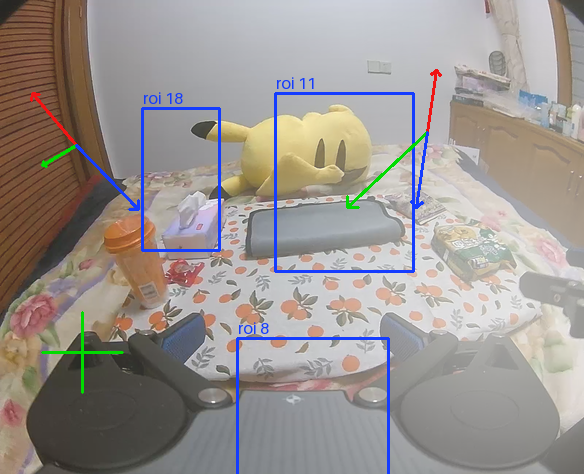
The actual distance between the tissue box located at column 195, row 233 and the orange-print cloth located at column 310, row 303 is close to 242 millimetres.
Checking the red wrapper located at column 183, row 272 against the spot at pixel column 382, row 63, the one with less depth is the red wrapper located at column 183, row 272.
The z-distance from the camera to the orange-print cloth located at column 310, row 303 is 385 millimetres.
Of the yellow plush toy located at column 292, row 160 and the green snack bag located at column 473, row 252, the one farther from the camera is the yellow plush toy.
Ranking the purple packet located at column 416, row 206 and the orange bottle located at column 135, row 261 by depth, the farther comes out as the purple packet.
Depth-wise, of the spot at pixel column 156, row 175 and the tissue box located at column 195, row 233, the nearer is the tissue box located at column 195, row 233.
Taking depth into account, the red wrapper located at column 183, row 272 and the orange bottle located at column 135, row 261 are 112 millimetres apart.
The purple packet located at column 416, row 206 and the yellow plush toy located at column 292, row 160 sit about 314 millimetres from each other.
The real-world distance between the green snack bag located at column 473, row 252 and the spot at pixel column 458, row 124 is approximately 1767 millimetres.
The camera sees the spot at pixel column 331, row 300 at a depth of 388 millimetres.
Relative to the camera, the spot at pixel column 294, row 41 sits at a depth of 1336 millimetres.
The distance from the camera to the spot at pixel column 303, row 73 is 1468 millimetres.
